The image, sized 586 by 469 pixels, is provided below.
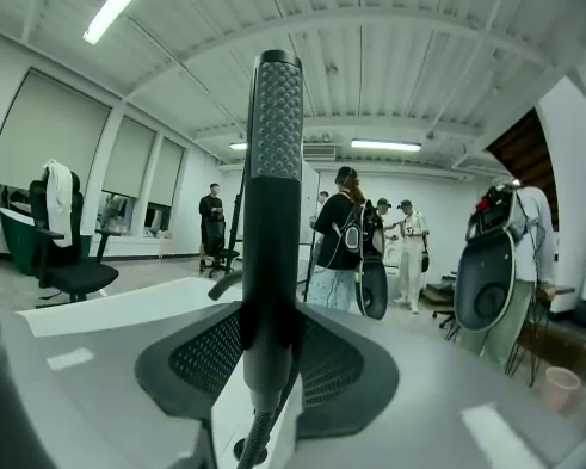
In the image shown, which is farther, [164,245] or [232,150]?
[232,150]

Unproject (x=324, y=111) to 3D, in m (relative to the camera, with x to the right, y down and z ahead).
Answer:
(0.526, -1.906, 2.461)

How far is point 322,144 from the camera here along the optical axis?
10.407ft

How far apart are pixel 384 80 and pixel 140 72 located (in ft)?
10.77

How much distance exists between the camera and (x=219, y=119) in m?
2.80

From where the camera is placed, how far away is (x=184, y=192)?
352.0 centimetres

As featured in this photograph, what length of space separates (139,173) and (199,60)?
2.35 meters

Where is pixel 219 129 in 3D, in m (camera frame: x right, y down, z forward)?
(-1.454, -2.093, 3.061)

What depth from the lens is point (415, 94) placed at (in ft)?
5.79

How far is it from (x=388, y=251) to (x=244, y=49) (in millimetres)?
4135

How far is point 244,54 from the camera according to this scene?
1.42 m

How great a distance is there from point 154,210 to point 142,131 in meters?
1.59

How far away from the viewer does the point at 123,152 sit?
2.12 metres

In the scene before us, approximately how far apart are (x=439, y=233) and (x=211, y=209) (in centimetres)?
471.5

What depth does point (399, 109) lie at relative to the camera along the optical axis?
6.982 feet

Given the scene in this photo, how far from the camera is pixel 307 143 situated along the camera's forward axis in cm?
325.4

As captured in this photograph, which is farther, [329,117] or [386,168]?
[386,168]

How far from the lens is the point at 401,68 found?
1419 mm

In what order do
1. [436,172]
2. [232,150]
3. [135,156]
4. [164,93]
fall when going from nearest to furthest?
[164,93] → [135,156] → [436,172] → [232,150]

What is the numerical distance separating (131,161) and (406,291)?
5.24 meters

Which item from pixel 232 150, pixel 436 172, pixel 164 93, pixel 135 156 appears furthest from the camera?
pixel 232 150

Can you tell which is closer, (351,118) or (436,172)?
(351,118)

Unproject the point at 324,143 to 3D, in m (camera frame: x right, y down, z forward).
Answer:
(0.610, -1.687, 3.140)
